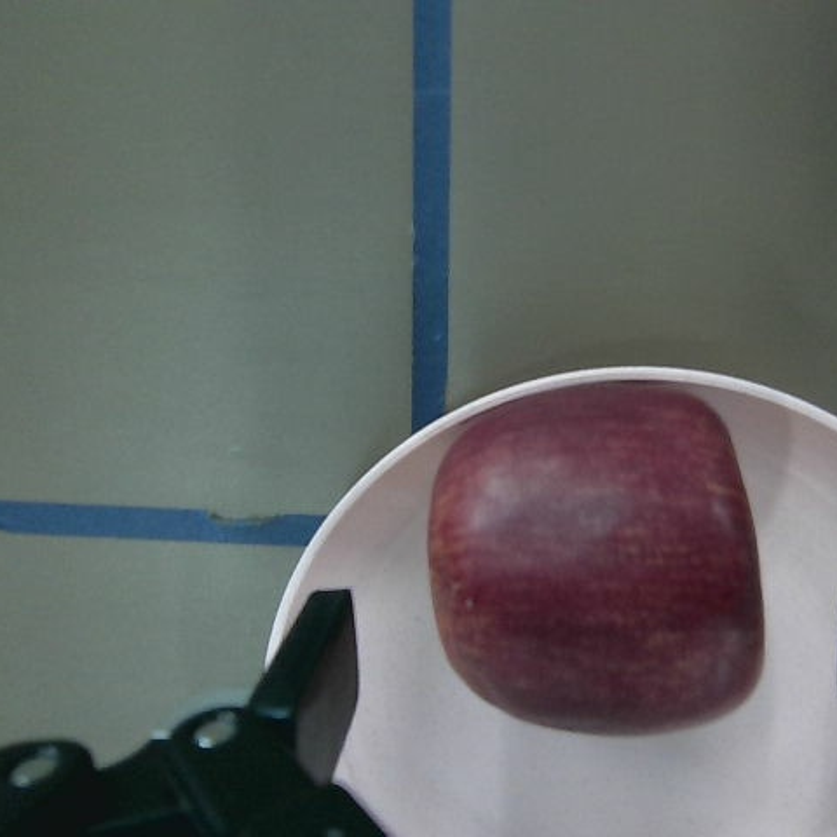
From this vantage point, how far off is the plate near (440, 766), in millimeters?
239 mm
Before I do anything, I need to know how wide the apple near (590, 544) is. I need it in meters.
0.063 m
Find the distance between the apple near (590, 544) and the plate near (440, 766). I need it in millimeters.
126 mm
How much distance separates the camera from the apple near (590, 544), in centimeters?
14.9 cm
